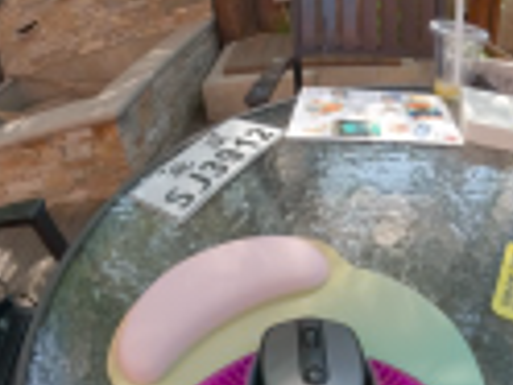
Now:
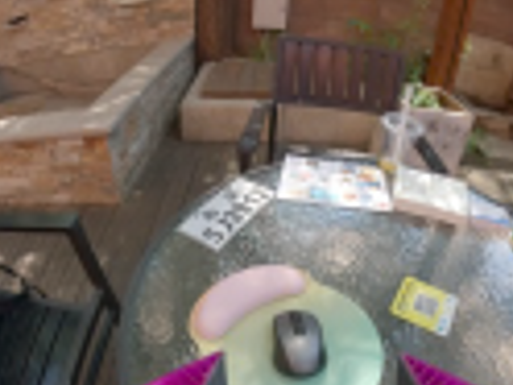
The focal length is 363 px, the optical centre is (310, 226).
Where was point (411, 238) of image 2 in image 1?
[495, 183]
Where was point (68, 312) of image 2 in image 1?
hidden
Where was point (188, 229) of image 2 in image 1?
[145, 193]
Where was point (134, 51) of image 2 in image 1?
[151, 40]
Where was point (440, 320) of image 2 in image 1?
out of view
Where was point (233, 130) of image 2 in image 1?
hidden
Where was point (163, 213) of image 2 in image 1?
hidden
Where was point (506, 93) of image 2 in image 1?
out of view
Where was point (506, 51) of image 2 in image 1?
out of view
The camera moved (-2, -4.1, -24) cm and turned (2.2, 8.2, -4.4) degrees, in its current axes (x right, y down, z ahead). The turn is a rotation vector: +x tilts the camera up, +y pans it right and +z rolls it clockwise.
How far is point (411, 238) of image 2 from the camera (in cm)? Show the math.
In image 1: (495, 183)
Lens distortion: too large to triangulate
Depth by eye: about 61.1 cm
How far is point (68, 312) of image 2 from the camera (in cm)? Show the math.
In image 1: hidden, so can't triangulate
Depth by eye: about 73.0 cm
